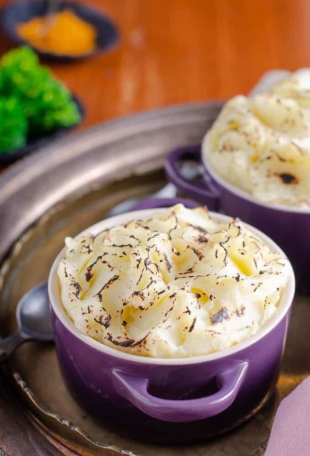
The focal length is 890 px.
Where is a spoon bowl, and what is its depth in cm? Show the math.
Pixel: (35, 313)
Edge pixels: (34, 287), (36, 339)
Apparent size = sqrt((36 - 34)^2 + (339 - 287)^2) = 52 px
True size ≈ 2.6 cm
Depth = focal length * true size / apparent size = 890 * 2.6 / 52 = 44.5 cm
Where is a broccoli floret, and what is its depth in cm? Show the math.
Pixel: (51, 108)
Edge pixels: (27, 116), (73, 101)
Apparent size = sqrt((73 - 27)^2 + (116 - 101)^2) = 48 px
True size ≈ 3.5 cm
Depth = focal length * true size / apparent size = 890 * 3.5 / 48 = 64.9 cm
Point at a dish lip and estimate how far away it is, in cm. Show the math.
Pixel: (166, 360)
Edge pixels: (49, 293), (291, 304)
Apparent size = sqrt((291 - 49)^2 + (304 - 293)^2) = 242 px
True size ≈ 10.0 cm
Depth = focal length * true size / apparent size = 890 * 10.0 / 242 = 36.8 cm
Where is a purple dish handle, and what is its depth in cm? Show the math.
Pixel: (181, 406)
Edge pixels: (118, 393), (236, 395)
Apparent size = sqrt((236 - 118)^2 + (395 - 393)^2) = 118 px
True size ≈ 4.6 cm
Depth = focal length * true size / apparent size = 890 * 4.6 / 118 = 34.7 cm
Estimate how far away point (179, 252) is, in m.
0.384
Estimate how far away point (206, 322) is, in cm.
35.3
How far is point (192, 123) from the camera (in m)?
0.582
